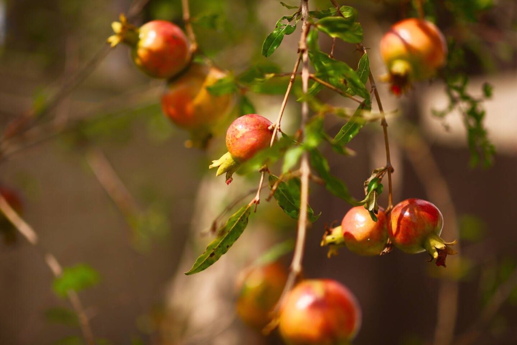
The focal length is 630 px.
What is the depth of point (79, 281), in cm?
65.3
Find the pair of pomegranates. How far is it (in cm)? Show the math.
Position in the image: (396, 227)
Edges: (325, 233), (454, 242)
Size in pixels = √((454 − 325)² + (242 − 233)²) = 129 px
Real size ≈ 9.5 cm
Depth = focal length × real size ÷ size in pixels = 630 × 9.5 ÷ 129 = 46.4 cm
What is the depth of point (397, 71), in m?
0.55
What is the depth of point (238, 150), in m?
0.45
